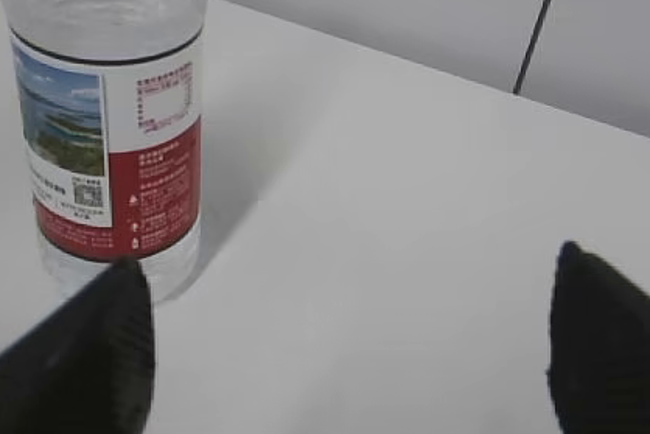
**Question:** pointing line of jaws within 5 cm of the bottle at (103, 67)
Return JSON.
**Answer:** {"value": false}

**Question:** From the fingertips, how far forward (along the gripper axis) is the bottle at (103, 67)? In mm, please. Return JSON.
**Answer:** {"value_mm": 131}

